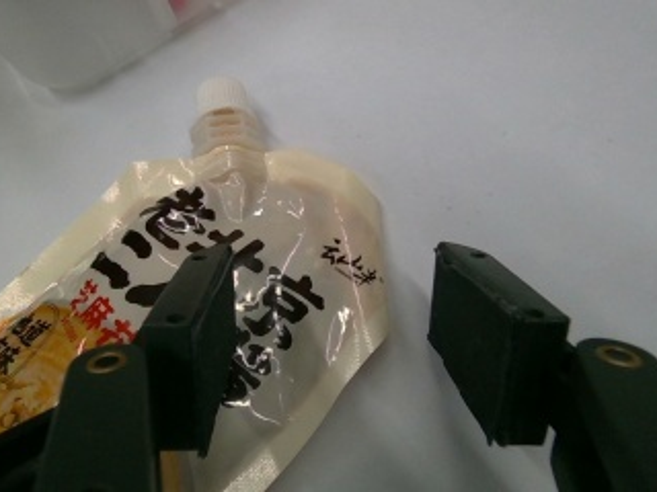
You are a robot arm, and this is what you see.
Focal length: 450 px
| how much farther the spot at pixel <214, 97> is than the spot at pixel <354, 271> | 1.0 inches. |
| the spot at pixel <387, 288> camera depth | 4.5 inches. |
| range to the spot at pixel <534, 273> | 4.4 inches. |
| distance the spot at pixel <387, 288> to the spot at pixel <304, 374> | 1.3 inches. |
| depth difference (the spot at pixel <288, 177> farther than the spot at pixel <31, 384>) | 1.3 inches. |
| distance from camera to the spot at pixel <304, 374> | 3.8 inches. |
